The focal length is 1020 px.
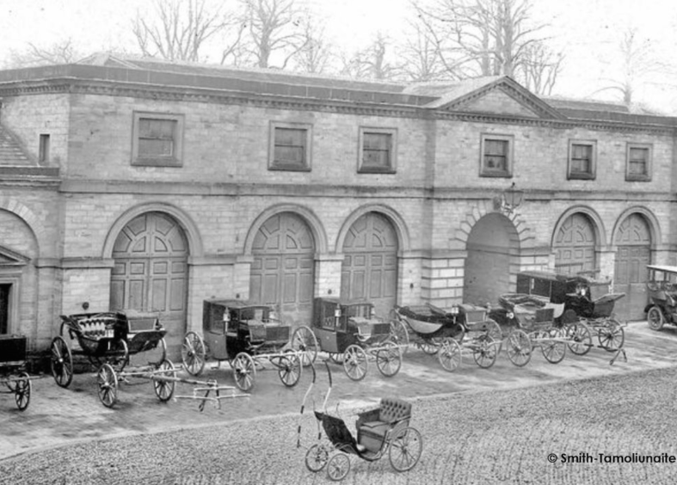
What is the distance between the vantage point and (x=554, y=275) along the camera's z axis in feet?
97.6

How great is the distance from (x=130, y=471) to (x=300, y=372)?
23.2ft

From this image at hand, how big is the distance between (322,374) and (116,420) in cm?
663

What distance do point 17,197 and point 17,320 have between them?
2.85 meters

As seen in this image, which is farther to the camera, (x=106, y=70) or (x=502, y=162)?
(x=502, y=162)

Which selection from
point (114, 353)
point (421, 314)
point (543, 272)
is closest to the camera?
point (114, 353)

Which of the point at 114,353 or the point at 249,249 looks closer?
the point at 114,353

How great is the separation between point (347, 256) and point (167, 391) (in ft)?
31.2

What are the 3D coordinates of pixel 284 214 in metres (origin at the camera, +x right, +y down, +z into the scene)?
(-1.50, -0.77, 28.23)

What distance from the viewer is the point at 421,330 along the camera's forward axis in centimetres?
2633

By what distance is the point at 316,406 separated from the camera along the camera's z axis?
2130cm

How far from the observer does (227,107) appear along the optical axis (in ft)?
87.2

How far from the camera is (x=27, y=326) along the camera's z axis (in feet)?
78.3

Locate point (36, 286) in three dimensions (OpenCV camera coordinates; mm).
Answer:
(-7106, 1043, 24016)

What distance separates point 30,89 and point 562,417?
1481 cm

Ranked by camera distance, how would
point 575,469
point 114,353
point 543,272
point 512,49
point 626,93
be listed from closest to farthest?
point 575,469, point 114,353, point 543,272, point 512,49, point 626,93

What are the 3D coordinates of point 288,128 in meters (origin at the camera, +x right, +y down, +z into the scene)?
(-1.37, -3.13, 27.98)

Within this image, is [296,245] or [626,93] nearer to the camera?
[296,245]

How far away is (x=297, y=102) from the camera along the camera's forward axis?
27.9 metres

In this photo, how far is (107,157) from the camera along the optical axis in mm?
24766

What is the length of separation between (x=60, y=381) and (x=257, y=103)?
29.8 ft

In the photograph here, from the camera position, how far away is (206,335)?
24094 millimetres

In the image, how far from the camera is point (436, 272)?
30547 mm
